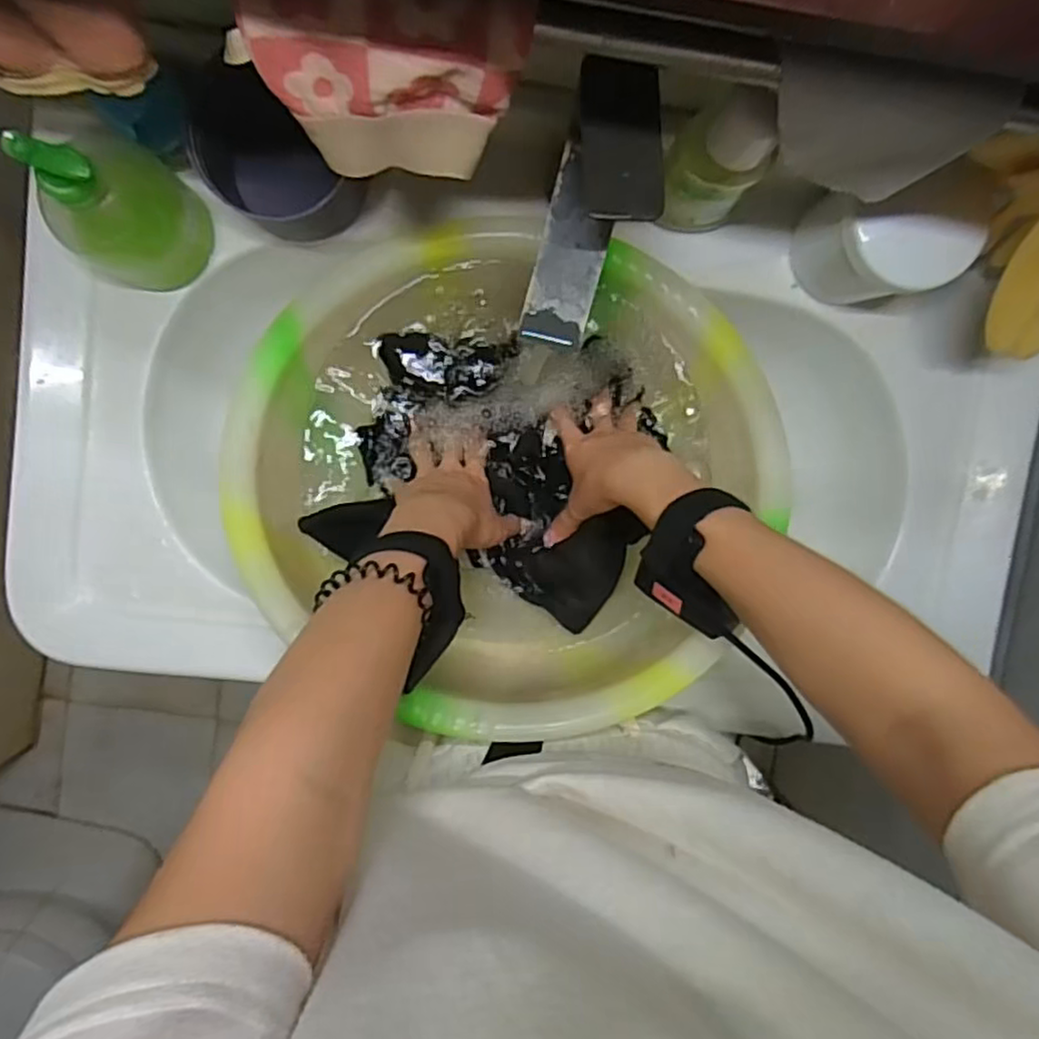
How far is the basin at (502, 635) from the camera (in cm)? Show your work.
Edge pixels: (221, 476), (790, 476)
Physical size ~ 44.6 cm
Size in the image = 790 - 221 = 569 px
Focal length ~ 680 px
Depth = focal length * physical size / size in the image = 680 * 44.6 / 569 = 53.3 cm
